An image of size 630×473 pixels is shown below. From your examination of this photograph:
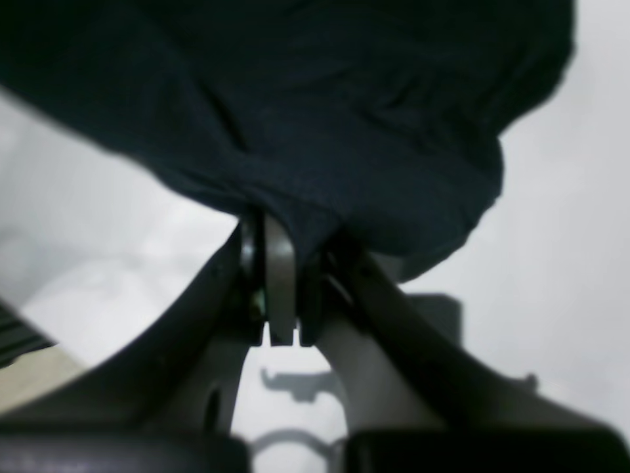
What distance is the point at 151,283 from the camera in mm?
266

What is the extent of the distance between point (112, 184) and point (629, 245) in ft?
1.198

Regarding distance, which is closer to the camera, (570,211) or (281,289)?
(281,289)

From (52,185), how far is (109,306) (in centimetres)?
10.5

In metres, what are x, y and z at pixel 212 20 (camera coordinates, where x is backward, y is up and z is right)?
(-0.225, 0.138, -0.066)

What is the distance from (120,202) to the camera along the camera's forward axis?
0.868 feet

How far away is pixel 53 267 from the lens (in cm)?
27.0

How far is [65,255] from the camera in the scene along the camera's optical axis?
26.9 cm

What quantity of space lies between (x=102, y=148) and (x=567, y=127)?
1.065ft

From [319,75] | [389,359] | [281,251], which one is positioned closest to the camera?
[389,359]

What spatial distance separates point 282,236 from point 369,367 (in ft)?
0.130

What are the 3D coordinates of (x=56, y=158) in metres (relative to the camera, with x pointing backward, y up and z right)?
(-0.265, 0.061, -0.202)

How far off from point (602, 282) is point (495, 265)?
0.070 m

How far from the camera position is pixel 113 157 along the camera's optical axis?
263 mm

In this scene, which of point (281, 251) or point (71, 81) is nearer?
point (281, 251)

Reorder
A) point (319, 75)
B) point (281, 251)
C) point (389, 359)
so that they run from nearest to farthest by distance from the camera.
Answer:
point (389, 359) < point (281, 251) < point (319, 75)

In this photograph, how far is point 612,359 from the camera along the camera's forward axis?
0.257 metres

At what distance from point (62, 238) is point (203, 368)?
27.4cm

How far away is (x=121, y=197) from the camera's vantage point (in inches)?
10.40

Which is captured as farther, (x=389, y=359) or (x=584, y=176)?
(x=584, y=176)

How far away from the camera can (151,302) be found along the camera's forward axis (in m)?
0.267

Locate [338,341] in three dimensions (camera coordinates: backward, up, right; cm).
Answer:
(-8.8, -2.5, 0.5)

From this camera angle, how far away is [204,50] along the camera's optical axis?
222 millimetres
